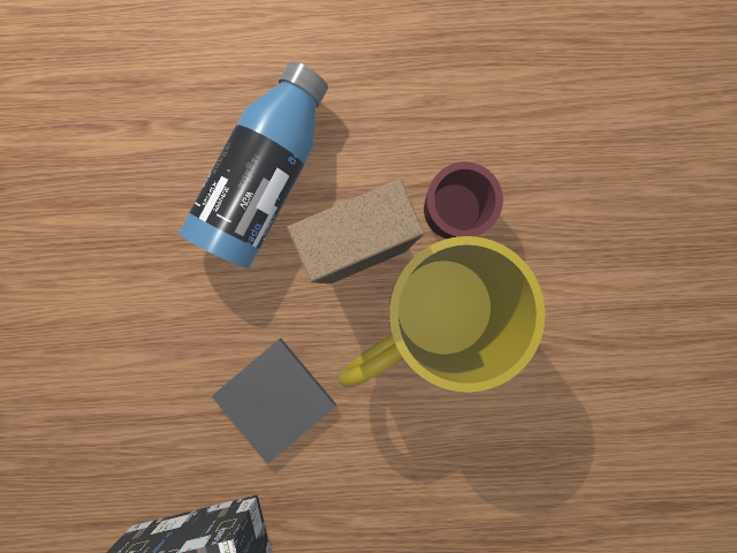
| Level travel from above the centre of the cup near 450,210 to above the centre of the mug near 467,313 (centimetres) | 7.0 |
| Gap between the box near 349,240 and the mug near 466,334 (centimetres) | 0.6 |
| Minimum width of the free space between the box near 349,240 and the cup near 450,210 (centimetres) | 2.0 |
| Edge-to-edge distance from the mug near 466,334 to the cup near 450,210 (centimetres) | 0.7 |
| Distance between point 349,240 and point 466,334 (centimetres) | 14.6 |
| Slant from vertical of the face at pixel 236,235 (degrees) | 55 |
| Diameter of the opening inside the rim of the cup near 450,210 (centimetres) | 3.9 |
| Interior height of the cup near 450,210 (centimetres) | 3.5 |
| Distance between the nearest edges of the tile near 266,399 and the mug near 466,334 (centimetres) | 3.2 |
